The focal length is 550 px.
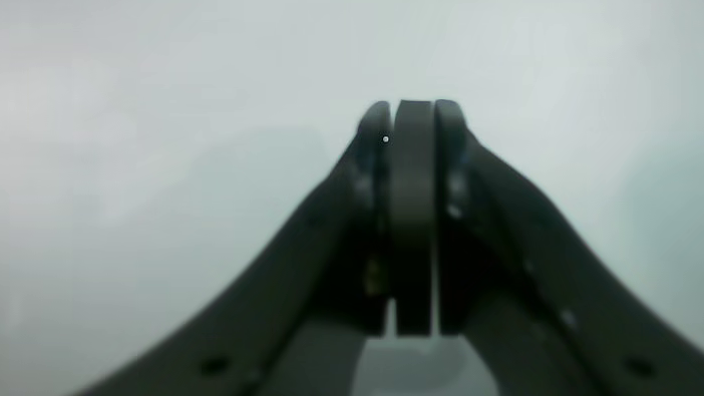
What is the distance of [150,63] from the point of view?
0.175m

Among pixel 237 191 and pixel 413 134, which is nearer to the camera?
pixel 413 134

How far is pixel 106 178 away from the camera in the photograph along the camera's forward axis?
0.180 meters

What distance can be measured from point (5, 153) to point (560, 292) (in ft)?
0.585

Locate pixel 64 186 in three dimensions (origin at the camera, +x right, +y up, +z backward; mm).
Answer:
(-84, 4, -184)

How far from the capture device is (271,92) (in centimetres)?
16.7

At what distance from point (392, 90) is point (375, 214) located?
77mm

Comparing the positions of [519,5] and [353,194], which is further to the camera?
[519,5]

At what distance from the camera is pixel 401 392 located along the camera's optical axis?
163mm

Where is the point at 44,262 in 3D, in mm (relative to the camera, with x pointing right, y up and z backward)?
(-90, -19, -187)

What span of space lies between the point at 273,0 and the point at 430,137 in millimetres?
94

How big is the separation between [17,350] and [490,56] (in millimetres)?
168

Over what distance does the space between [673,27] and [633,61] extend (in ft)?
0.048

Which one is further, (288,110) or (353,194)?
(288,110)

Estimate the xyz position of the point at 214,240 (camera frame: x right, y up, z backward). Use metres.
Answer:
(-0.039, -0.012, -0.175)

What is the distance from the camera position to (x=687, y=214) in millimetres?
141

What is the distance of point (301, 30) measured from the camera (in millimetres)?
163

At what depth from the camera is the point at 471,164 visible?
8.9cm

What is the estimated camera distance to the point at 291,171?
0.550ft

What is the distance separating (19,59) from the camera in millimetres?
183

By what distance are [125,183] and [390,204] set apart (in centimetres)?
11.6
